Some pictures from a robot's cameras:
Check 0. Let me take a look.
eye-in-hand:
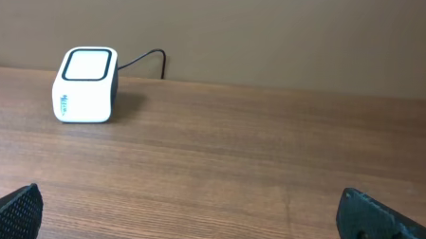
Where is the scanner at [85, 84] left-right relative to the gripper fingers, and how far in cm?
16.3 to the left
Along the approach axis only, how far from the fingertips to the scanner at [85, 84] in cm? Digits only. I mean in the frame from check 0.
35.9
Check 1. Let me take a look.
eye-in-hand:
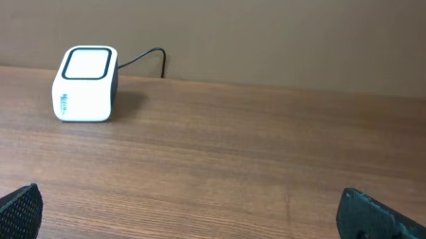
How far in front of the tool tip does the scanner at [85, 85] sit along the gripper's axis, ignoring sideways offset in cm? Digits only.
35.7
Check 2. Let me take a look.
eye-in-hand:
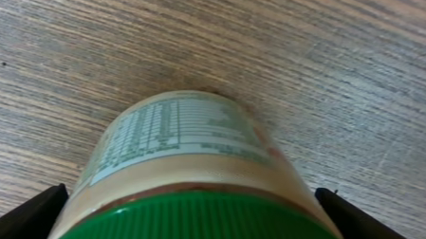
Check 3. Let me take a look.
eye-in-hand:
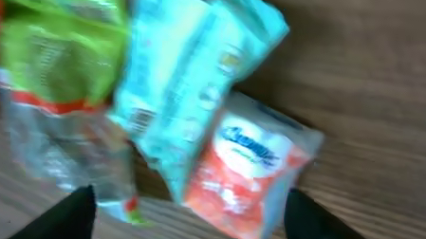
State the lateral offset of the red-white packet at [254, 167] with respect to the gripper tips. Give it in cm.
3.1 to the right
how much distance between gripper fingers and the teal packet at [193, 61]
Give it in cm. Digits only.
6.4
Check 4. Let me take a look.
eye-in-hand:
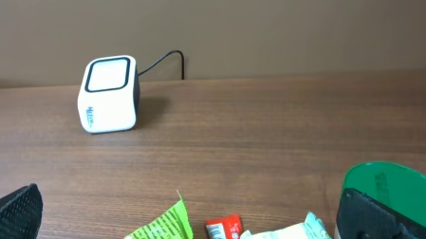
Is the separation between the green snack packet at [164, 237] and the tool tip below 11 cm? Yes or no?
No
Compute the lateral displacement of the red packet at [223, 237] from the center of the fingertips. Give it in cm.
3.1 to the right
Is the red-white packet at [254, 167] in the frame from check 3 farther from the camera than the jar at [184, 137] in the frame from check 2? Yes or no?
Yes
